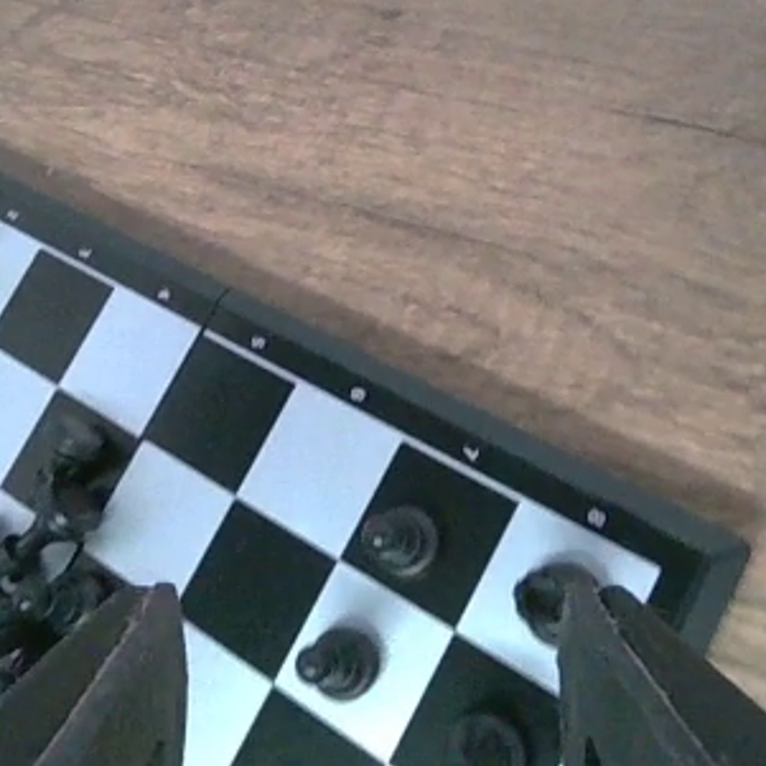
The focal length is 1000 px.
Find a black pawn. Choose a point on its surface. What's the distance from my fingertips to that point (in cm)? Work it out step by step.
Where the fingertips would meet: at (370, 645), depth: about 9.5 cm
Black pawn: at (339, 662), depth: about 21.1 cm
Ahead = object depth - fingertip depth = 21.1 - 9.5 = 11.6 cm
Right of the fingertips: about -0.5 cm
Down from the fingertips: about 4.6 cm
Straight-line distance = sqrt(ahead^2 + right^2 + down^2) = sqrt(11.6^2 + (-0.5)^2 + 4.6^2) = 12.5 cm
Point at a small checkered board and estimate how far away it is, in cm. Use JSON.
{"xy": [271, 433], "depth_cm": 24.8}
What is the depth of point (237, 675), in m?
0.231
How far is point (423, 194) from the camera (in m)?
0.274
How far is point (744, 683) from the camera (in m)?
0.210
